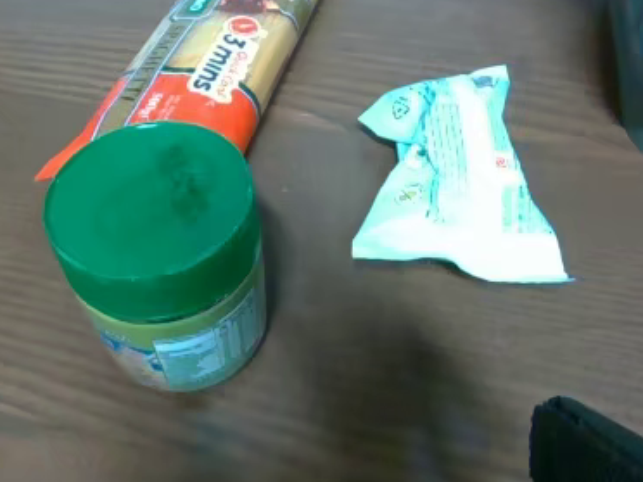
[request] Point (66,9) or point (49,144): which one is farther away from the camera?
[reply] Point (66,9)
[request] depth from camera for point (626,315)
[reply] 24.6cm
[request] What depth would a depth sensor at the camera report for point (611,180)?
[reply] 29.2cm
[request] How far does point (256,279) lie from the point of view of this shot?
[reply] 19.1cm
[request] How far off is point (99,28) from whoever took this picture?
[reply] 36.6cm
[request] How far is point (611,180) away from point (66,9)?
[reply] 36.3cm
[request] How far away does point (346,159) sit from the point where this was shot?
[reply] 29.5cm
